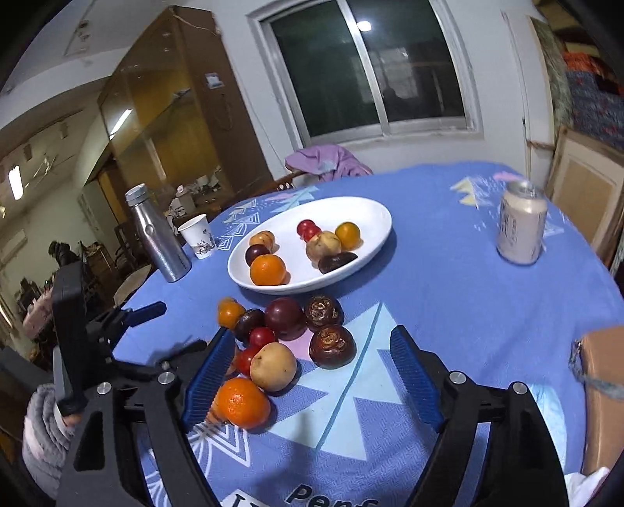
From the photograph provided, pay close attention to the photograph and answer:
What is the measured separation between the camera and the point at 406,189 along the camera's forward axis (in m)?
0.466

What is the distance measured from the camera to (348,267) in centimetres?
25.8

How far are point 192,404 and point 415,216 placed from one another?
15.64 inches

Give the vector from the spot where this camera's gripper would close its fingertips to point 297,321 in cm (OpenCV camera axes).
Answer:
(-1.8, 2.1, 11.2)

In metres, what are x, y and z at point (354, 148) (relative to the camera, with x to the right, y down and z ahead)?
(0.246, -0.708, 1.308)

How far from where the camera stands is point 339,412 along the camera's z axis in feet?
0.549

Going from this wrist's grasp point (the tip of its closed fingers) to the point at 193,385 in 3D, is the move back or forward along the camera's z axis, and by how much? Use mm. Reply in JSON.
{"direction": "back", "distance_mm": 59}

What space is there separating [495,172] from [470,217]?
22.2 centimetres

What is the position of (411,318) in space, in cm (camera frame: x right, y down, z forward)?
(9.7, 5.3, 22.2)

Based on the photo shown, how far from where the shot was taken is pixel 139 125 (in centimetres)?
113.6

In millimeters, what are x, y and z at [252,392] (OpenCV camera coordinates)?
(-48, 100, 166)

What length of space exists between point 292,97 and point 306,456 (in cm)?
171.5

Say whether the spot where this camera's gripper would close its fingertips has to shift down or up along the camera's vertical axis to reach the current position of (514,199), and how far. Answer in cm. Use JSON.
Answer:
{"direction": "up", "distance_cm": 11.0}

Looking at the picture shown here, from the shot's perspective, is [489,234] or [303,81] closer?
[489,234]

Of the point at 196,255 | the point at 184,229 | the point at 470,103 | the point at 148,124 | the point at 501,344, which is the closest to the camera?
the point at 501,344

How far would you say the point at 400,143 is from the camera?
118.5 centimetres

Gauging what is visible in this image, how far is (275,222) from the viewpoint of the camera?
45.7cm

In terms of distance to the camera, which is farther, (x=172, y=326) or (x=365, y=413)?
(x=172, y=326)

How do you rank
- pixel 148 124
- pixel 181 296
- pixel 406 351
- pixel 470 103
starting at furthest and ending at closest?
pixel 148 124
pixel 470 103
pixel 181 296
pixel 406 351

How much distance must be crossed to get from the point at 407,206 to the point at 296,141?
1.284 m

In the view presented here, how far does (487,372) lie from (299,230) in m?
0.339

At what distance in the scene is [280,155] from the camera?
1474 mm

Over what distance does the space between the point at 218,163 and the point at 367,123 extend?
933mm

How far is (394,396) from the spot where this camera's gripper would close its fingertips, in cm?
9.9

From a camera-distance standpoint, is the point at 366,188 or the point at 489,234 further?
the point at 366,188

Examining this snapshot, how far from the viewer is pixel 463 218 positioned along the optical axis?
328 mm

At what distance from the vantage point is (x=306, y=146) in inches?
59.55
